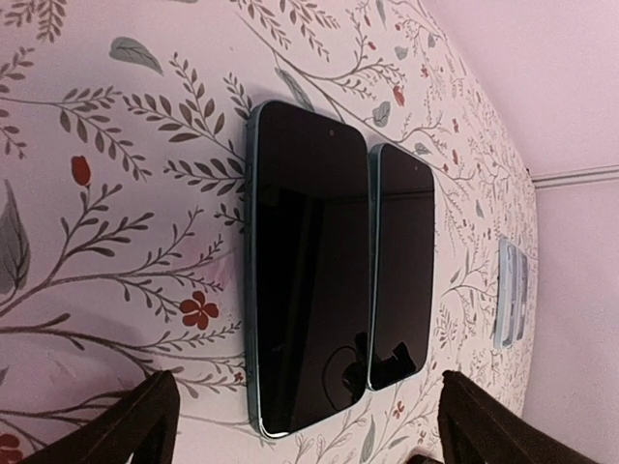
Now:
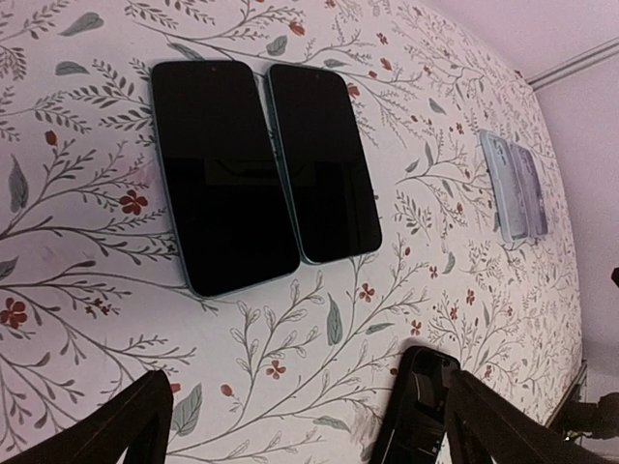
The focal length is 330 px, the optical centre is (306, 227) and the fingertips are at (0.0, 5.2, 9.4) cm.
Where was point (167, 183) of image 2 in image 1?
[257, 293]
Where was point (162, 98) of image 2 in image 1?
[268, 157]
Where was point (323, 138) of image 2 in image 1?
[409, 247]
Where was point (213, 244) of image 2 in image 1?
[294, 377]
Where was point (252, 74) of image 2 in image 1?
[366, 152]
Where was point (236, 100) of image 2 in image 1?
[348, 184]
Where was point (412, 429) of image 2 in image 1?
out of view
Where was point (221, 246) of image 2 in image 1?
[302, 379]
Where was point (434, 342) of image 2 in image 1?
[430, 448]
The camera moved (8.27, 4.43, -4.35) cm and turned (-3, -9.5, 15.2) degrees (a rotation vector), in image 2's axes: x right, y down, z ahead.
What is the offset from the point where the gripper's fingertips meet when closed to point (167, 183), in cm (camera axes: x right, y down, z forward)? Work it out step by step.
In image 1: (257, 293)
Lens distortion: small
With the camera's turn undone = (257, 293) rotated by (3, 9.5, -15.2) degrees = (328, 278)
Parallax in x = 328 − 167 = 161 px
Pixels from centre = 328 − 306 = 22 px
Depth = (focal length × move right − pixels from centre × move ahead) ÷ parallax = (330 × 8.27 − 22 × (-4.35)) ÷ 161 = (2729.1 − (-95.7)) ÷ 161 = 2824.8 ÷ 161 = 17.5 cm
Right of the camera ≈ -7.9 cm
Down from the camera ≈ -2.5 cm
From the fingertips = (right, down, depth) − fingertips = (-7.9, -2.5, 17.5) − (0.0, 5.2, 9.4) = (-7.9, -7.7, 8.1) cm
Would closing now pinch that exact spot? no
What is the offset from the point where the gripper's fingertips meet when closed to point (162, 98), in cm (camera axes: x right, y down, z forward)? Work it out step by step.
In image 1: (268, 157)
Lens distortion: too large to triangulate
Depth ≈ 17.1 cm
Right of the camera ≈ -8.4 cm
Down from the camera ≈ -7.6 cm
From the fingertips = (right, down, depth) − fingertips = (-8.4, -7.6, 17.1) − (0.0, 5.2, 9.4) = (-8.4, -12.8, 7.7) cm
Would closing now pinch that exact spot? no
